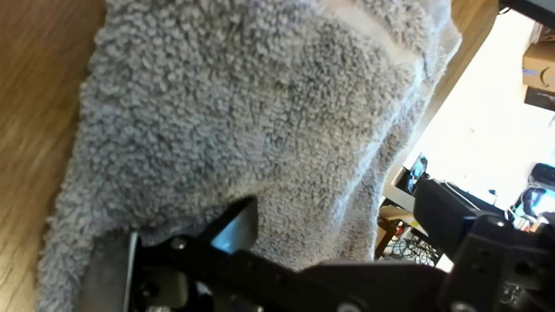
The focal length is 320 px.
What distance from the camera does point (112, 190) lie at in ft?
0.346

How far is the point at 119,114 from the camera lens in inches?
3.80

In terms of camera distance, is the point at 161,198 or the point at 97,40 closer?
the point at 97,40

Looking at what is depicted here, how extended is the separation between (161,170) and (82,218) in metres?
0.029

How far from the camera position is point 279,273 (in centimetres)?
8.3

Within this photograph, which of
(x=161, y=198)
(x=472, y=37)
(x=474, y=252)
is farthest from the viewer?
(x=472, y=37)

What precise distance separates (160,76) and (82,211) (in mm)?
51

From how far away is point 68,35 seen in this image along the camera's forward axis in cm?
8.4

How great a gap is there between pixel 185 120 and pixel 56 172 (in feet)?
0.137

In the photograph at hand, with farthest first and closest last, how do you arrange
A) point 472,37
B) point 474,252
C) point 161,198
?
1. point 472,37
2. point 161,198
3. point 474,252

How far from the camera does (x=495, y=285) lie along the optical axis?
0.076 meters

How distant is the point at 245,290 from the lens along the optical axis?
8.0 centimetres

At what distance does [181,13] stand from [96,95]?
35 millimetres

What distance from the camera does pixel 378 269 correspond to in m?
0.089

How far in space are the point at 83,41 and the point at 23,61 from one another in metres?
0.015

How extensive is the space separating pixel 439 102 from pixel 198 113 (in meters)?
0.194

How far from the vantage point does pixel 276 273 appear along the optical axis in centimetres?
8.4

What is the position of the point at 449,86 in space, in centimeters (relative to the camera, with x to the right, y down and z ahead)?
(12.4, -5.1, 23.0)

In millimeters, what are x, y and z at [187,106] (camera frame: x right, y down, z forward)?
(-29, -16, 103)

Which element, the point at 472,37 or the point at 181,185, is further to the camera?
the point at 472,37

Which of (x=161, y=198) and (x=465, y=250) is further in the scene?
(x=161, y=198)

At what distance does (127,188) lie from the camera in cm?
10.7

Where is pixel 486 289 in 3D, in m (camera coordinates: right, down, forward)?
(0.050, 0.032, 0.076)
